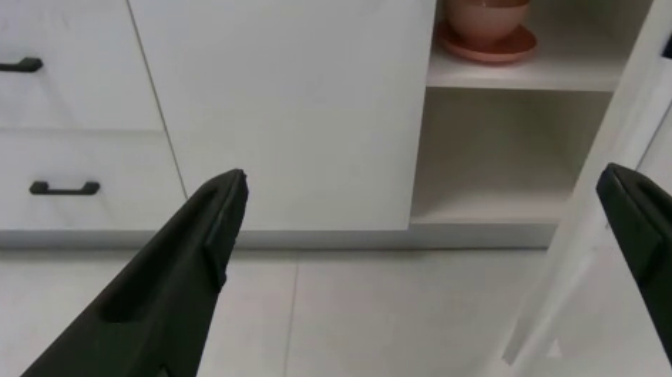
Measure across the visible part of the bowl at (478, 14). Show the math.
True span ≈ 12.3 cm
Endpoints: (446, 14), (524, 14)
Span in pixels = 524 - 446 = 78 px
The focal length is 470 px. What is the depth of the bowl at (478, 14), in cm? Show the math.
Distance = focal length * true span / span in pixels = 470 * 12.3 / 78 = 74.1 cm
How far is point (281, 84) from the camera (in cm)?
66.0
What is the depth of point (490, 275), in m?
0.93
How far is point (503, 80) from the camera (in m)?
0.71
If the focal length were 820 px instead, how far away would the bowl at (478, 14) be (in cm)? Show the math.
Distance = focal length * true span / span in pixels = 820 * 12.3 / 78 = 129.3 cm
